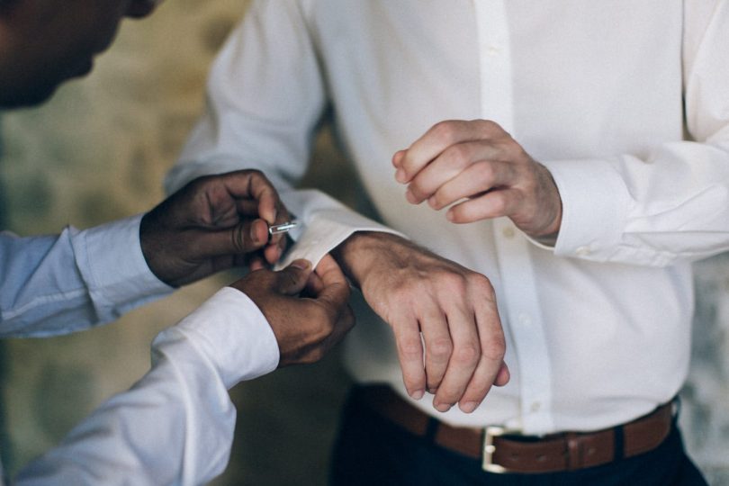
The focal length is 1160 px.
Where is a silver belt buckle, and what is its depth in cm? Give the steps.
Position in the image: (492, 447)
Endpoints: (490, 472), (497, 426)
Apparent span = sqrt((497 - 490)^2 + (472 - 426)^2) = 47 px
True span: about 4.4 cm
Depth = focal length * true span / apparent span = 1160 * 4.4 / 47 = 108.6 cm
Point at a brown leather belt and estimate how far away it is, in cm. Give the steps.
Position in the image: (522, 445)
Endpoints: (360, 402), (654, 448)
Apparent span = sqrt((654 - 360)^2 + (448 - 402)^2) = 298 px
True span: about 28.4 cm
Depth = focal length * true span / apparent span = 1160 * 28.4 / 298 = 110.6 cm
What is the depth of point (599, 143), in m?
1.076
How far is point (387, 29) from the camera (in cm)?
114.6
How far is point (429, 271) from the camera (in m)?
0.949
